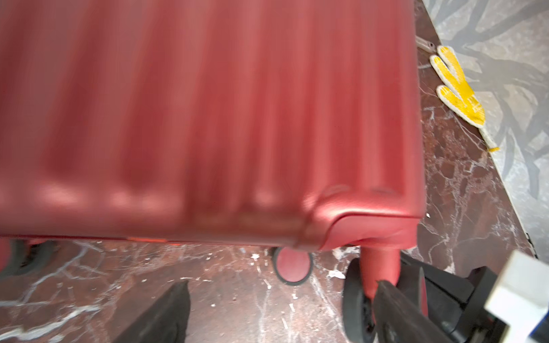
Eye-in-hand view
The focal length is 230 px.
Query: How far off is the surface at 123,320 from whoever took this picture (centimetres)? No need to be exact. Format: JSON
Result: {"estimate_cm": 30}
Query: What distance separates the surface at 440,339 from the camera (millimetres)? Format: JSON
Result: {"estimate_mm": 64}
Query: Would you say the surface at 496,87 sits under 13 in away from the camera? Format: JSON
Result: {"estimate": false}
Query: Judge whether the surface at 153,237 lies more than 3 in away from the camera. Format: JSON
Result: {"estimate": true}
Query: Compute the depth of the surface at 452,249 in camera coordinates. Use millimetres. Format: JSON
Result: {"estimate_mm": 402}
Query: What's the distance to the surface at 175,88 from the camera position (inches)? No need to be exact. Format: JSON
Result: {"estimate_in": 5}
